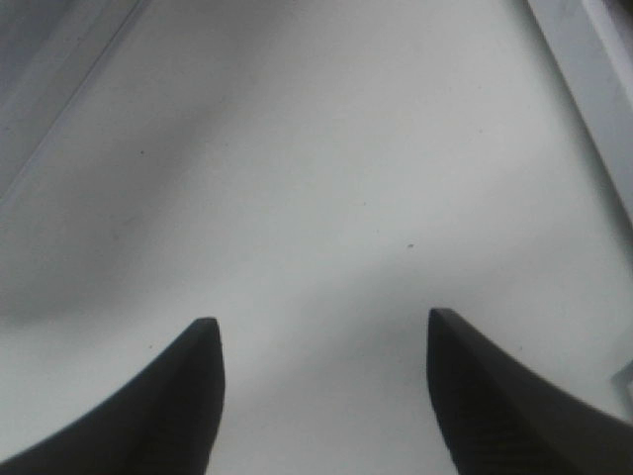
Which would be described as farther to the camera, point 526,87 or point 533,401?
point 526,87

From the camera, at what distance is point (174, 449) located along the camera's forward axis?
8.4 cm

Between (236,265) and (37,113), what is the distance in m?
0.102

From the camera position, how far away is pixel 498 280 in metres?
0.226

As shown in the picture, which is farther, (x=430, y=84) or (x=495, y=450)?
(x=430, y=84)

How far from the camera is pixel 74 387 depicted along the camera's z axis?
20.6 cm

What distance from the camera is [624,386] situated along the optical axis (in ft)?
0.770

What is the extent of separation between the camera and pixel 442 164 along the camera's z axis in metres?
0.222

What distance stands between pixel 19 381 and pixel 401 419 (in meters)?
0.161

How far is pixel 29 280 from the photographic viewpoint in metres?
0.204

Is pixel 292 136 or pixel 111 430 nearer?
pixel 111 430

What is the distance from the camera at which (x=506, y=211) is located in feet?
0.741

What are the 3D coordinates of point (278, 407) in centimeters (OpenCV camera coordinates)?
(-1.7, 8.1, 21.6)

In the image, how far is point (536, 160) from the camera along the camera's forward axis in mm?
226

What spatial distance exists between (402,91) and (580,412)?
16.8 cm

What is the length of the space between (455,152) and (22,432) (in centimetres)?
21.7

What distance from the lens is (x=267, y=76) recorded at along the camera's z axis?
213 mm

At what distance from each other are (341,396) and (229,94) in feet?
0.459

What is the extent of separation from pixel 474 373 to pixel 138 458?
58 mm

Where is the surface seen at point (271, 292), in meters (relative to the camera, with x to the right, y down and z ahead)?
(-0.020, 0.032, 0.215)

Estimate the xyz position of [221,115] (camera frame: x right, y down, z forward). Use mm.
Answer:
(-41, -45, 211)
